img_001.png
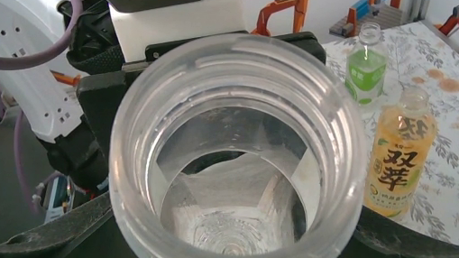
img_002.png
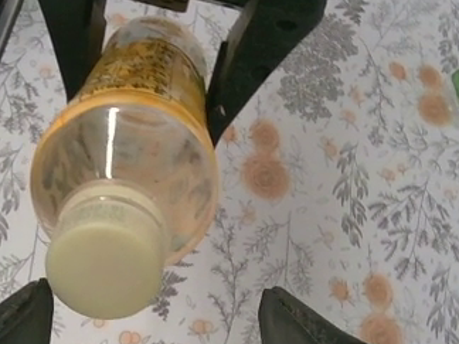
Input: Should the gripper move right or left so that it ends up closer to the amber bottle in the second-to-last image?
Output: Right.
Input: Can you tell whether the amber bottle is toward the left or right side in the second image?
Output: Left.
